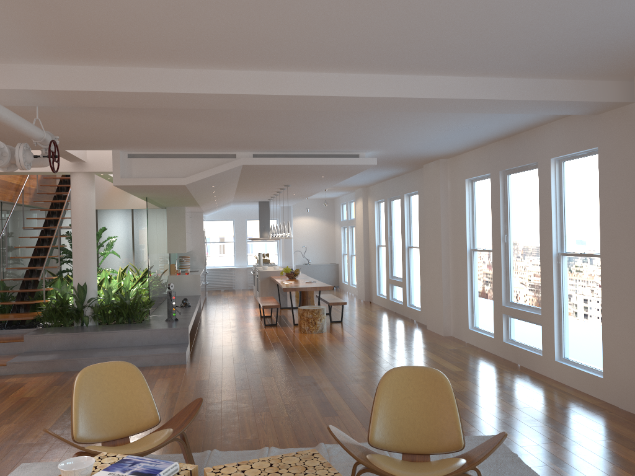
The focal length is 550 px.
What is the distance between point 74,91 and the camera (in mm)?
3845

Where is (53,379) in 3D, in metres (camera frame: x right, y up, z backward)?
(-3.04, -1.62, -6.33)

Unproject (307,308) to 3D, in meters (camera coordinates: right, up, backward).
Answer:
(-0.16, -1.15, -8.90)

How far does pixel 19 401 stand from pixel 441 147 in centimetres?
566

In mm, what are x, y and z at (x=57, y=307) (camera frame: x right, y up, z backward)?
(-3774, -1003, -7979)

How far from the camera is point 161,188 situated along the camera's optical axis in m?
7.36

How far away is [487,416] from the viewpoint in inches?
185

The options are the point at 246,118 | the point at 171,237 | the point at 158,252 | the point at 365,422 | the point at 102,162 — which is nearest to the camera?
the point at 365,422

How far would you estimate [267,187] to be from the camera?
1047cm

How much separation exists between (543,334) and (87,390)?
4624 mm

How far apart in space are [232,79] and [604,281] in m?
3.72

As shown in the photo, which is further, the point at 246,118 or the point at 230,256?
the point at 230,256

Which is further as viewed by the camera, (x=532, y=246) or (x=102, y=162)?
(x=102, y=162)

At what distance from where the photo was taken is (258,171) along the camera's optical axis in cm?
789

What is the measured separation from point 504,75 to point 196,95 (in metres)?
2.38

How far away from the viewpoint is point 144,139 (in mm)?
6194

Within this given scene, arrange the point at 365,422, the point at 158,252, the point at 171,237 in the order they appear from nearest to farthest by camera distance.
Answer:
the point at 365,422, the point at 158,252, the point at 171,237

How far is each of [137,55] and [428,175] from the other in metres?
6.02

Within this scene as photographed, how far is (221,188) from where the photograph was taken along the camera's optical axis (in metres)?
9.27

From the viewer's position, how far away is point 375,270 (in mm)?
12534

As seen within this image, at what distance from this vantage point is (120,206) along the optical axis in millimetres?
12052

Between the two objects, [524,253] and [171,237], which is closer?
[524,253]

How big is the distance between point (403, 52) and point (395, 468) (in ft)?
8.52
